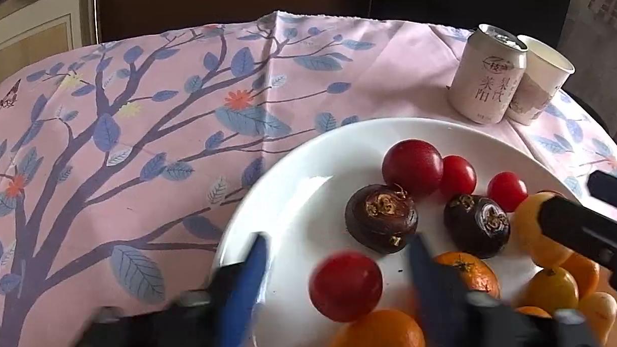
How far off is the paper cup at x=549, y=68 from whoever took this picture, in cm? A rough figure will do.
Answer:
25 centimeters
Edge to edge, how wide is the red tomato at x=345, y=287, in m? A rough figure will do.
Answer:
0.03 meters
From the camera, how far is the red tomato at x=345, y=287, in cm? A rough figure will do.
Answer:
11 centimeters
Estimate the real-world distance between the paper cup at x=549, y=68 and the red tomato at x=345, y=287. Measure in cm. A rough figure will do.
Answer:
29 centimeters
